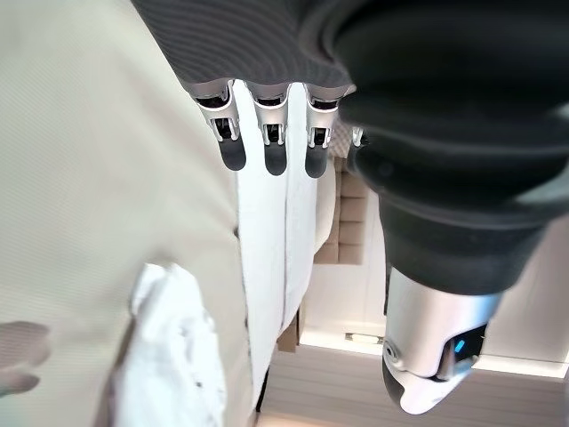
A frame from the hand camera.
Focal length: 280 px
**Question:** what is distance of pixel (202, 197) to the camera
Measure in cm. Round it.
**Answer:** 42

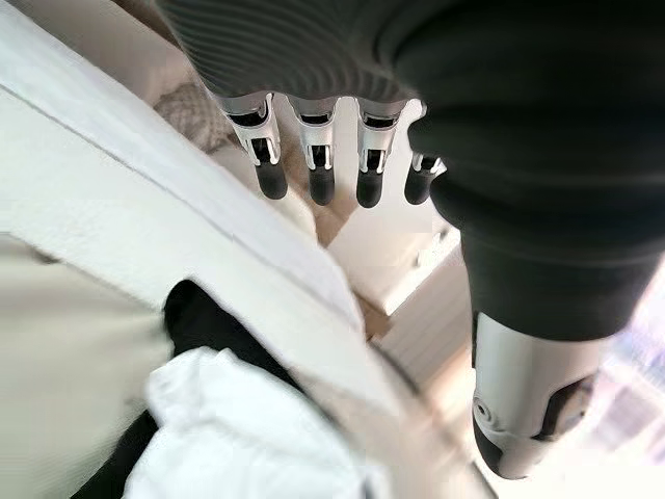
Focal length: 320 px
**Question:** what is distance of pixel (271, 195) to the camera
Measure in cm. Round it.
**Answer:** 19

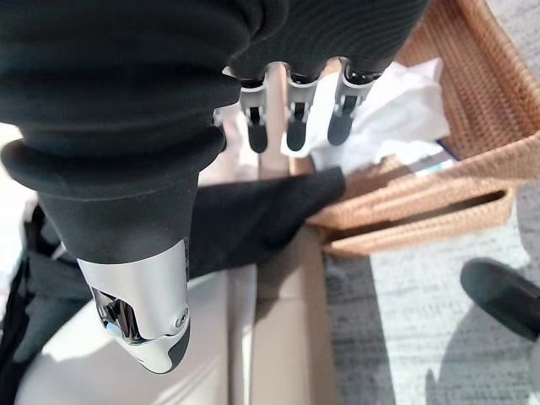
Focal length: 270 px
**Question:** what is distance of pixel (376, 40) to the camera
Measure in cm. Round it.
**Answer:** 9

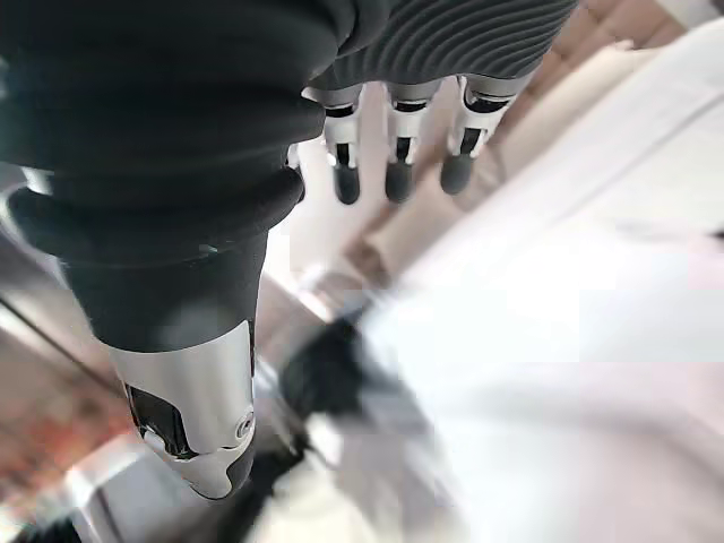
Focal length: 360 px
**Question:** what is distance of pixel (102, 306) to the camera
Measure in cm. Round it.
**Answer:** 6

